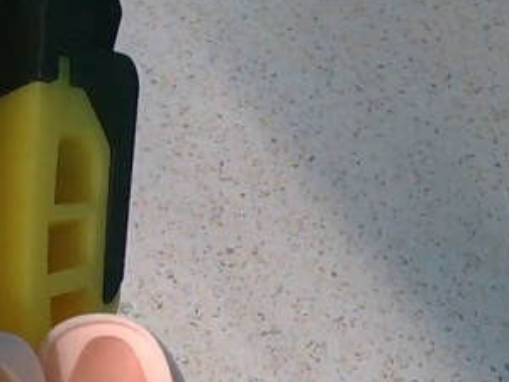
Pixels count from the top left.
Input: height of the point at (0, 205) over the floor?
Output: 28.3 centimeters
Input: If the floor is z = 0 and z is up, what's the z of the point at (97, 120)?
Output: 27.9 centimeters
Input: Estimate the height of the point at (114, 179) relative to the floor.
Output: 27.1 centimeters
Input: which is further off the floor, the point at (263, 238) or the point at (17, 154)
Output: The point at (17, 154)
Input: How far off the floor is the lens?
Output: 36.2 centimeters
